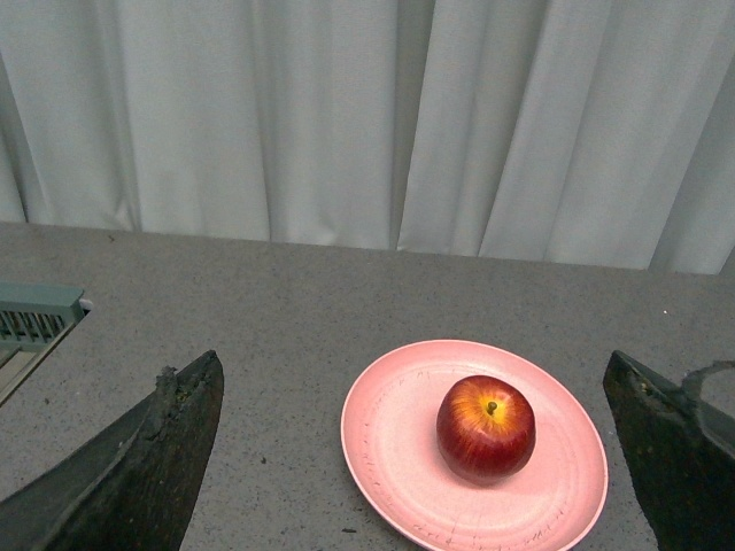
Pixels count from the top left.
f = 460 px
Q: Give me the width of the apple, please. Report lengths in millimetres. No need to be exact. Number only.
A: 75
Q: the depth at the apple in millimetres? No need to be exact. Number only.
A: 347
